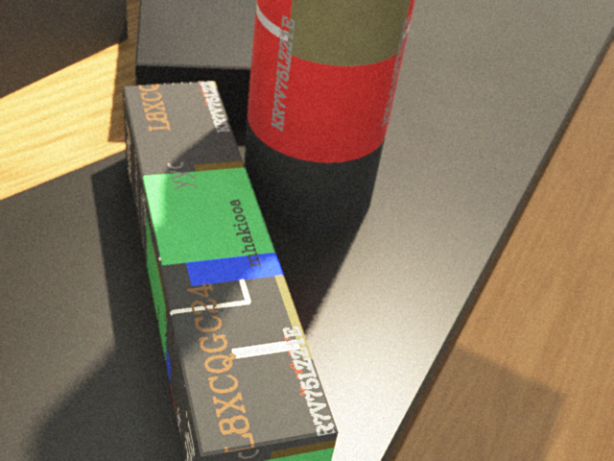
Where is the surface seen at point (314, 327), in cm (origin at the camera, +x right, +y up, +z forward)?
(0.3, -3.8, 32.0)

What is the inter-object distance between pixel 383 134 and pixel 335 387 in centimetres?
10.8

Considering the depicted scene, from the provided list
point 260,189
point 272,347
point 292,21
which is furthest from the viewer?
point 260,189

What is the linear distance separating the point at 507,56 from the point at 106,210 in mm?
269

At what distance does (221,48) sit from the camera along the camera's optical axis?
39.4 centimetres

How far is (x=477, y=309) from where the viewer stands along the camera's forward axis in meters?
1.53

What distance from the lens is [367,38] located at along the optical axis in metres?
0.30

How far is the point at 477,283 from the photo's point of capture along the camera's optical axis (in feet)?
1.15

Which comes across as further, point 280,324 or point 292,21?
point 292,21

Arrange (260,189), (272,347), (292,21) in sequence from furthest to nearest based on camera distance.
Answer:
1. (260,189)
2. (292,21)
3. (272,347)

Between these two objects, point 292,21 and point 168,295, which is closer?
point 168,295

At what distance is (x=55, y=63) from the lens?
0.42 m

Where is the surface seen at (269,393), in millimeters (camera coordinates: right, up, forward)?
(-11, -49, 247)

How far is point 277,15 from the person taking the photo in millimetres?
299

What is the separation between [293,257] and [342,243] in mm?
24

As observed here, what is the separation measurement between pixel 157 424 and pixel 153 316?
0.161 feet

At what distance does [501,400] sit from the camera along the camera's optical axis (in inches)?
54.46

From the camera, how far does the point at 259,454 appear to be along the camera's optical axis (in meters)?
0.24

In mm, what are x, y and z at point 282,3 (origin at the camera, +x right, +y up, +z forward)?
(-9, 81, 294)

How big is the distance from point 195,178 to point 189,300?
0.208ft

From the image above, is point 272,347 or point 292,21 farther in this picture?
point 292,21

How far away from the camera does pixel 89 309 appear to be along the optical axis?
31.4 centimetres

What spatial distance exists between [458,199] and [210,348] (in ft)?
0.57
